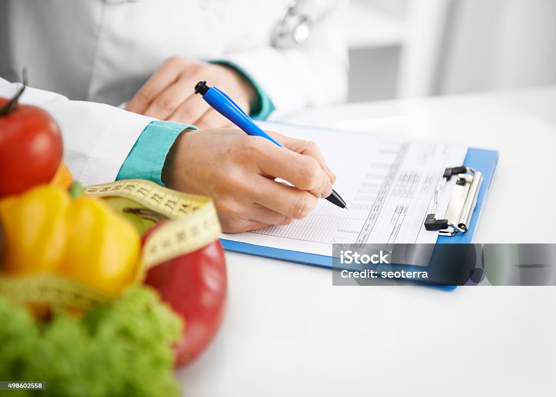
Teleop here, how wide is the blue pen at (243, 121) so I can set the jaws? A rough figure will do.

~1 centimeter

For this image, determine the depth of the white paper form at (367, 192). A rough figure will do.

~64 centimeters

